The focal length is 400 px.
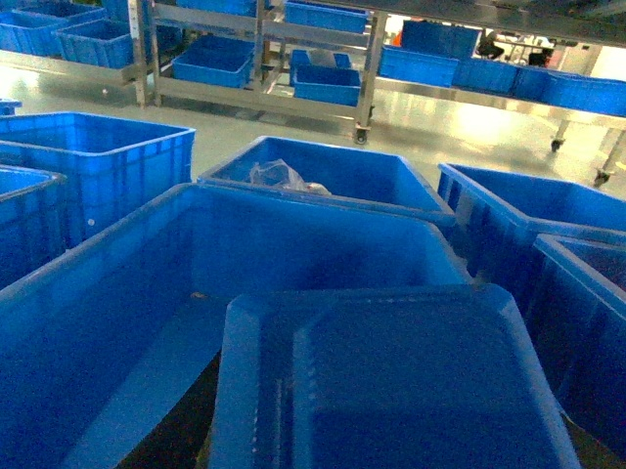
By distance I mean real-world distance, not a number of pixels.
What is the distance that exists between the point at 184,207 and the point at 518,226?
44.2 cm

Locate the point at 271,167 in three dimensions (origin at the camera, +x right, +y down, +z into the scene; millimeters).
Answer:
(-97, -144, 759)

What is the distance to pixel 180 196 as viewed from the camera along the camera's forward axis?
467 mm

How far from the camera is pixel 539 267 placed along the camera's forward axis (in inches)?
19.77

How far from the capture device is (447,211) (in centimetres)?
53.9

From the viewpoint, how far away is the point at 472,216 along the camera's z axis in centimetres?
71.7

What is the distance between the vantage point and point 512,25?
76.7cm

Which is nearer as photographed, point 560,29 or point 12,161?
point 12,161

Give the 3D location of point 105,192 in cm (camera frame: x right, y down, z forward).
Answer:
(-33.1, -7.6, 60.0)

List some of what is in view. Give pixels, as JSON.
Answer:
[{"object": "large empty blue bin", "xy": [117, 293]}]

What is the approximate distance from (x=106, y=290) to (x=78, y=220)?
343mm

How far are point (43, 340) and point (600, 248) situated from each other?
0.591 meters

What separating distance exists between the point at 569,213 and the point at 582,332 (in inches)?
25.81

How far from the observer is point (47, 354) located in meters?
0.262

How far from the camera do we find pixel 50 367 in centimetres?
26.9

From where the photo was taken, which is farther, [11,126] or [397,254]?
[11,126]

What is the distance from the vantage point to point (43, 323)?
254 mm

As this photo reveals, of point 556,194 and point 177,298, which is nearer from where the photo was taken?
point 177,298
